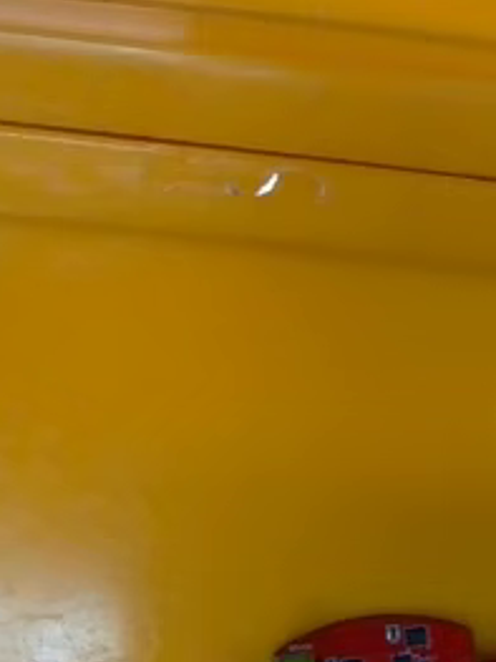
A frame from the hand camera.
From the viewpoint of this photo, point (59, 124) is 0.16 m away.
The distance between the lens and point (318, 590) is 0.26 m.
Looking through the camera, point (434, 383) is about 0.24 m away.
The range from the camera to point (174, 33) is 0.20 m.
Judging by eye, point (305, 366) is 0.24 m from the camera.
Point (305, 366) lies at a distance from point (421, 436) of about 0.03 m.
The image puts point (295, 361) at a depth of 0.24 m.
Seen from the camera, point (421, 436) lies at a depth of 0.25 m.
